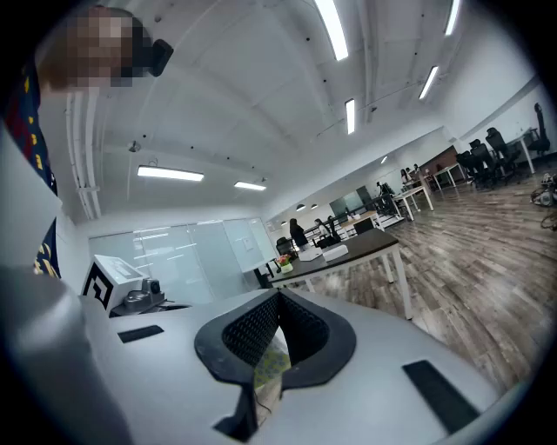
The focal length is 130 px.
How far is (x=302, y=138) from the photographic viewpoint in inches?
140.45

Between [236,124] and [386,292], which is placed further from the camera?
[236,124]

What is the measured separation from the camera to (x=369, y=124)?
3.25 m

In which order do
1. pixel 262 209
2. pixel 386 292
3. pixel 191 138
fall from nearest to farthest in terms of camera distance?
pixel 386 292 < pixel 191 138 < pixel 262 209

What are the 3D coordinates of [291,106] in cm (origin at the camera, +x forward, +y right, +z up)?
(245.1, 29.6, 274.2)

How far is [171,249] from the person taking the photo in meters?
2.32

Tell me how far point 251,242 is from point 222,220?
124.3 centimetres

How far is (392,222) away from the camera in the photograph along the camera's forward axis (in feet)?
10.93

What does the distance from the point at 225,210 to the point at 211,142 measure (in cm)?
212.0

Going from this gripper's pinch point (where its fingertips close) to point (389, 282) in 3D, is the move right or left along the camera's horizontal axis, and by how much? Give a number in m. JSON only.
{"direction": "right", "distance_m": 1.401}

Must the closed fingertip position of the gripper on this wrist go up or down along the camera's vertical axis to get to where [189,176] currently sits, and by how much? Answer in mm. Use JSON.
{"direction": "up", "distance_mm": 947}

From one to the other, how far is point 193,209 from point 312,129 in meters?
4.02

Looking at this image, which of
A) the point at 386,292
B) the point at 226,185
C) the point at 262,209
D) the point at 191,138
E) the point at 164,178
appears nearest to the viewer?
the point at 386,292

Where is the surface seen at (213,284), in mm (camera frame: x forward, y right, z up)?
(2725, -1523, -1406)

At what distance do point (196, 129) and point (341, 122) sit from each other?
3.85 meters

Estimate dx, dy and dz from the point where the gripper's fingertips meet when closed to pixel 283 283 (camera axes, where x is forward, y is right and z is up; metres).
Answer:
(1.086, 0.045, -0.515)

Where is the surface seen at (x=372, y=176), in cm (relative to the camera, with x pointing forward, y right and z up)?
(559.4, 469.8, 238.5)

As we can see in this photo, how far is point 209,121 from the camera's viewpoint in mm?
2035

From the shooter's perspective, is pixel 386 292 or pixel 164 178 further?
pixel 164 178

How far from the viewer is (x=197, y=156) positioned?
260.6cm

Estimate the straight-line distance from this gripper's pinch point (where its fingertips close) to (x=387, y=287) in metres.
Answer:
1.90

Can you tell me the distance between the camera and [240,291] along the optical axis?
125.90 inches

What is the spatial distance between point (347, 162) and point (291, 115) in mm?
2322

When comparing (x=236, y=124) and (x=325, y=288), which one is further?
(x=236, y=124)

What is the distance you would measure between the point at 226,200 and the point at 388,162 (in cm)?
763.5

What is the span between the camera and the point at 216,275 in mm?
2881

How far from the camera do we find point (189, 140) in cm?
215.7
